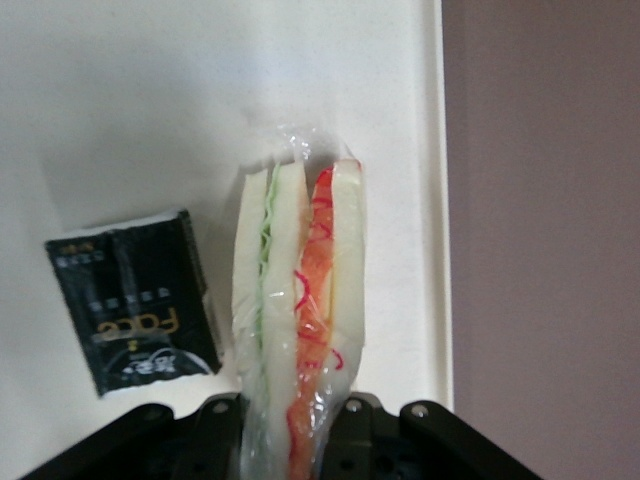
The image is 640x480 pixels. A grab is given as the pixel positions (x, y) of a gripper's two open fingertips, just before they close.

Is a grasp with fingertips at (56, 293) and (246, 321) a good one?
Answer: Yes

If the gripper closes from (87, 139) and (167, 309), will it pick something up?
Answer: No

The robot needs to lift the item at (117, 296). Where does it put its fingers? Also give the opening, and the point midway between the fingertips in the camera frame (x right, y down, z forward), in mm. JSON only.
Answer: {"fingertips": [[55, 312], [248, 290]], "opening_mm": 88, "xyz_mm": [-80, 29, 181]}

